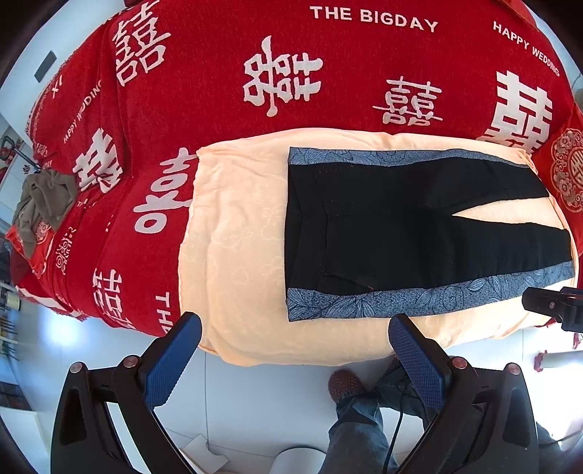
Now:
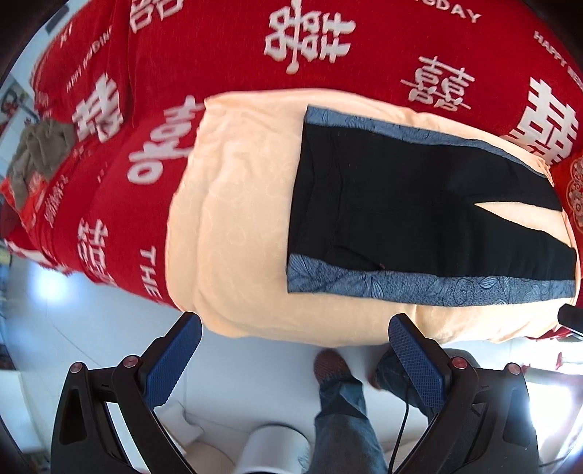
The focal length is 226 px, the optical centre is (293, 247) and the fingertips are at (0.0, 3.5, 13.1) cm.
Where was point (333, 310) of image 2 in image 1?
[332, 332]
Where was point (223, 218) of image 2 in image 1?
[227, 263]
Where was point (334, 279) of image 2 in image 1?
[328, 305]
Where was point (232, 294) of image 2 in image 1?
[241, 328]
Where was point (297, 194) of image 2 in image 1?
[288, 234]
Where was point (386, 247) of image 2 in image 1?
[372, 270]
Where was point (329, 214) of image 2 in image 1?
[318, 249]
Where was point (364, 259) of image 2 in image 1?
[353, 283]
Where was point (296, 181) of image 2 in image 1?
[286, 222]
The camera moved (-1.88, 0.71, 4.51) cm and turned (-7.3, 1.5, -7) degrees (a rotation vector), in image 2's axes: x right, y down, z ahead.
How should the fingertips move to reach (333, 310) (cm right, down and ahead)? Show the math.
Same point in image 1: (332, 332)
Lens distortion: small
Corrected for the turn = (332, 332) rotated by (7.3, -1.5, 7) degrees = (316, 304)
Disparity in x = 316 - 333 = -17 px
Pixels from centre = 316 - 293 = 23 px
Depth = (focal length × move right - pixels from centre × move ahead) / disparity = (226 × (-1.88) - 23 × 4.51) / (-17) = (-424.88 - 103.73) / (-17) = -528.61 / (-17) = 31.1 cm
Right of the camera ≈ 5.8 cm
Down from the camera ≈ 9.0 cm
From the fingertips = (right, down, depth) - fingertips = (5.8, 9.0, 31.1) - (0.0, 3.5, 13.1) = (5.8, 5.5, 18.0) cm
Would the fingertips close on that exact spot? no
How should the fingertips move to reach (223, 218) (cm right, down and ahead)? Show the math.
Same point in image 1: (227, 263)
Lens distortion: small
Corrected for the turn = (227, 263) rotated by (7.3, -1.5, 7) degrees = (221, 226)
Disparity in y = 226 - 218 = 8 px, too small to triangulate
Depth by eye ≈ 33.8 cm
Right of the camera ≈ -10.8 cm
Down from the camera ≈ -4.5 cm
From the fingertips = (right, down, depth) - fingertips = (-10.8, -4.5, 33.8) - (0.0, 3.5, 13.1) = (-10.8, -8.0, 20.7) cm
Would the fingertips close on that exact spot? no
